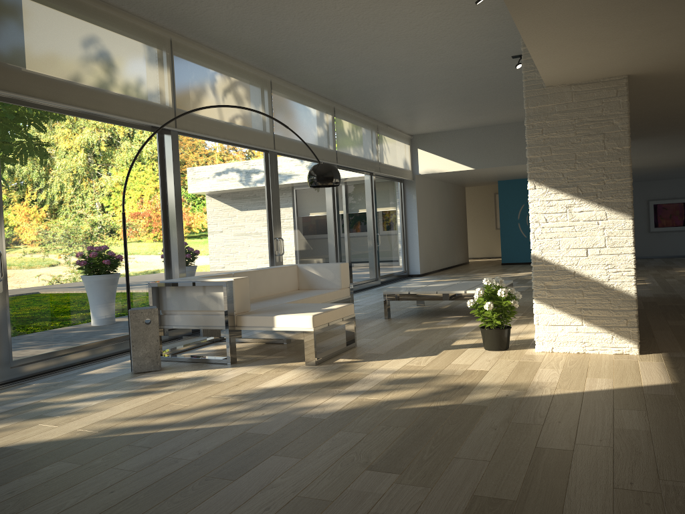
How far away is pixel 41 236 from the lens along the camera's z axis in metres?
4.62

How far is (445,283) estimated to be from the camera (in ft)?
23.8

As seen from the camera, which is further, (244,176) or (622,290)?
(244,176)

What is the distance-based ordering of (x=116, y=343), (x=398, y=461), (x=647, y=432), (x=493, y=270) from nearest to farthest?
(x=398, y=461), (x=647, y=432), (x=116, y=343), (x=493, y=270)

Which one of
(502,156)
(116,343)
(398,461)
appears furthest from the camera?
(502,156)

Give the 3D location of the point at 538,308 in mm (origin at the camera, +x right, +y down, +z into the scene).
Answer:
(1458, 443, 4421)

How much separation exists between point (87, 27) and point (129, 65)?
19.5 inches

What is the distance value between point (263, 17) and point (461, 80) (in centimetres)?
367

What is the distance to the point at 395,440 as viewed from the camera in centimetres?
269

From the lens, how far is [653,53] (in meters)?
3.64

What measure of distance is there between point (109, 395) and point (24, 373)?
3.44 feet

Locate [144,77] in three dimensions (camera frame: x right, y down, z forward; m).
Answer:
(-1.84, -1.59, 5.49)

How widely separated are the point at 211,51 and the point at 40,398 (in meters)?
4.06

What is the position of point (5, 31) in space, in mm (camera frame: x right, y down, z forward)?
(-2411, -1554, 4238)

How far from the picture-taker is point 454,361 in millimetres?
4273

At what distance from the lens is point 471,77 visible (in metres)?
8.20

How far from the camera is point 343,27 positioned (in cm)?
599

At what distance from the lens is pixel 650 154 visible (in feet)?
29.6

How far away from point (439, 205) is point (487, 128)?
2.83 metres

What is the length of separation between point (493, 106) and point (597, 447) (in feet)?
27.9

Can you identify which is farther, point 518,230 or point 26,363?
point 518,230

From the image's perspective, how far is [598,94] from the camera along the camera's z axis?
4.19m

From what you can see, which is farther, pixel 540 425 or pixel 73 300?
pixel 73 300
